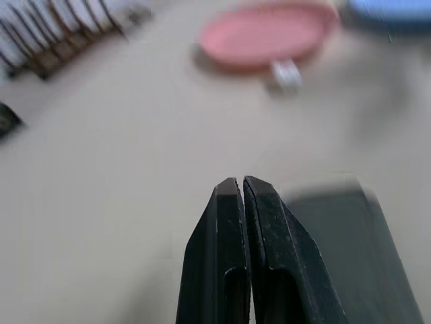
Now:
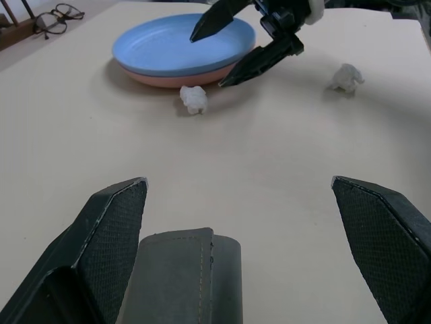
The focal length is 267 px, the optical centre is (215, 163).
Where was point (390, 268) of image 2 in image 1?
on the gripper
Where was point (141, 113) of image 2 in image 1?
[233, 95]
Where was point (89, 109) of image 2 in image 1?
[183, 96]
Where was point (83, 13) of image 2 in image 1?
[153, 14]
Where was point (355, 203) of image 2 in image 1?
on the gripper
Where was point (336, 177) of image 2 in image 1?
on the gripper
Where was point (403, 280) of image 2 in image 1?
on the gripper
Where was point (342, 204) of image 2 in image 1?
on the gripper
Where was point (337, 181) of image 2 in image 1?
on the gripper
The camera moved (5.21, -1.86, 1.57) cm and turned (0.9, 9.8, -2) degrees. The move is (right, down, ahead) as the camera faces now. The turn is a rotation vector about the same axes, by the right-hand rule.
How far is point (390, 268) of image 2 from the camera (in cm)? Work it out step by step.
In image 1: it moves with the camera, so can't triangulate
Estimated depth ~ 6.8 cm
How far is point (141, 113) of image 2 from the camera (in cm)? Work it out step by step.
In image 1: (233, 95)
Lens distortion: small
Corrected for the turn = (233, 95) rotated by (-0.9, -9.8, 2) degrees = (190, 99)
Disparity in x = 190 - 141 = 49 px
Pixels from centre = 190 - 215 = -25 px
Depth = (focal length * move right - pixels from centre * move ahead) / disparity = (267 * 5.21 - (-25) * 1.57) / 49 = (1391.07 - (-39.25)) / 49 = 1430.32 / 49 = 29.2 cm
